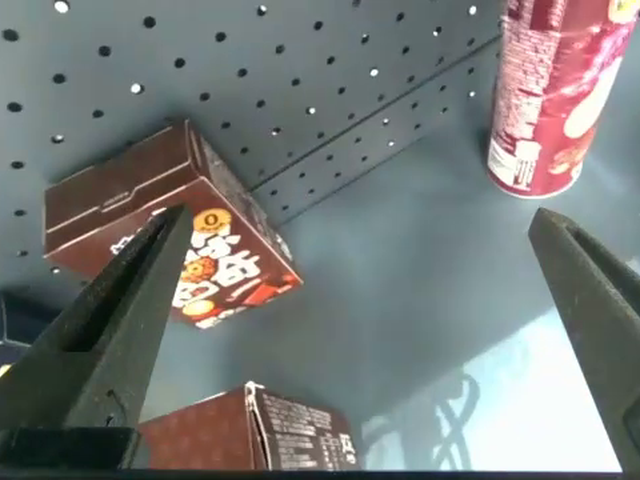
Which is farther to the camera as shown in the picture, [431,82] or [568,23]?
[431,82]

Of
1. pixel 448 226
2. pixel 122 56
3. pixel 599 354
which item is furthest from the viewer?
pixel 448 226

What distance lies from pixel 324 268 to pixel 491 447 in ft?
0.51

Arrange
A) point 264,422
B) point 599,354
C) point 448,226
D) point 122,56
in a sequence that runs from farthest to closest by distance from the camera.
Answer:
1. point 448,226
2. point 122,56
3. point 264,422
4. point 599,354

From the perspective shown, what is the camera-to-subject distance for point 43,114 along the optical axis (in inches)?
8.87

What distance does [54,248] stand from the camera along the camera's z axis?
8.67 inches

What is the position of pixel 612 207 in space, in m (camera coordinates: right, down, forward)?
(0.196, -0.022, 0.288)

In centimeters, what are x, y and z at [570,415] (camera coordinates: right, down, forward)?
(14.0, 9.8, 24.0)

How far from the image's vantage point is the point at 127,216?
8.62 inches

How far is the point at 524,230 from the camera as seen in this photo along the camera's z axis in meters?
0.29

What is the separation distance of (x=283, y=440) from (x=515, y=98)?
21.5cm

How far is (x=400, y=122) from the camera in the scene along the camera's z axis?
336 mm

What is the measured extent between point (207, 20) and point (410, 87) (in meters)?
0.15

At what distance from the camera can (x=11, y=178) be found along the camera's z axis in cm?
24.1

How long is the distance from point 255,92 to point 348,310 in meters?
0.16

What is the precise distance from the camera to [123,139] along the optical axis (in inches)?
10.07

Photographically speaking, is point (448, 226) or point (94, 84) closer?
point (94, 84)

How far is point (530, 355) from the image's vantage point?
26.0cm

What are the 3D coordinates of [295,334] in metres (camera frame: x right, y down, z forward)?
(-0.017, 0.065, 0.304)

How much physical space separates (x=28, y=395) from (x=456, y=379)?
0.24m

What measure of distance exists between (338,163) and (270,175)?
5.4 cm

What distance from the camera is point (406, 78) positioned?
0.31 metres

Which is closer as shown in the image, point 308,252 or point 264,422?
point 264,422
